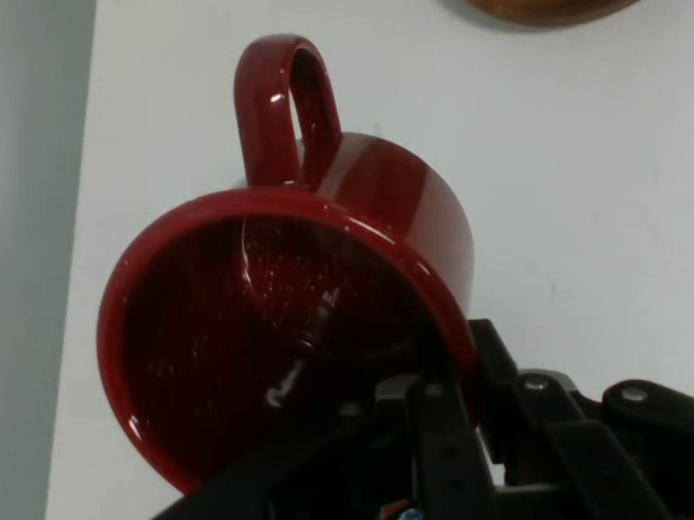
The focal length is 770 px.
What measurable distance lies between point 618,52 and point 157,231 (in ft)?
0.86

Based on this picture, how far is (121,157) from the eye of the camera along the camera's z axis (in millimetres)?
435

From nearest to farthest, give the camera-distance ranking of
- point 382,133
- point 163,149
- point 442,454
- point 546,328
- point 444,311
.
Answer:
point 442,454 < point 444,311 < point 546,328 < point 382,133 < point 163,149

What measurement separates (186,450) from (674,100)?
0.26 m

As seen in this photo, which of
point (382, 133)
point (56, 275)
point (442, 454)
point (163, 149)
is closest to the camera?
point (442, 454)

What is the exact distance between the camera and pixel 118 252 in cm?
42.9

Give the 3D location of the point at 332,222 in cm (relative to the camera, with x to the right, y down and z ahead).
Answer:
(-0.3, -0.8, 16.0)

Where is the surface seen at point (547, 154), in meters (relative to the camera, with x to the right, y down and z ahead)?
(0.092, -0.048, 0.358)

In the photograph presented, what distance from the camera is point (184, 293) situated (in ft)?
0.71

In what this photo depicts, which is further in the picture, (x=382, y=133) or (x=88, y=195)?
(x=88, y=195)

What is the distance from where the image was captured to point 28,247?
1.883ft

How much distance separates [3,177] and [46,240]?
60mm

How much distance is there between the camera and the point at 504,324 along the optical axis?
13.99 inches

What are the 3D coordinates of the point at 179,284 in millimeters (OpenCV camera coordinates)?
(-46, 7, 212)

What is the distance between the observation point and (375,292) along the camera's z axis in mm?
239

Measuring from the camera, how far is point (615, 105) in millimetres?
352

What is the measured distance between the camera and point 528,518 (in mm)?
113

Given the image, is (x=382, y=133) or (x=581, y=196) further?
(x=382, y=133)

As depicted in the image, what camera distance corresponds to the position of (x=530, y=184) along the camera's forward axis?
359 millimetres

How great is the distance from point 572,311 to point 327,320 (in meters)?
0.15

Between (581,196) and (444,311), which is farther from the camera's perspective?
(581,196)

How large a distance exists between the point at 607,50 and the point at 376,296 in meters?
0.19

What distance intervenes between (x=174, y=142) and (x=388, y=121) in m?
0.12
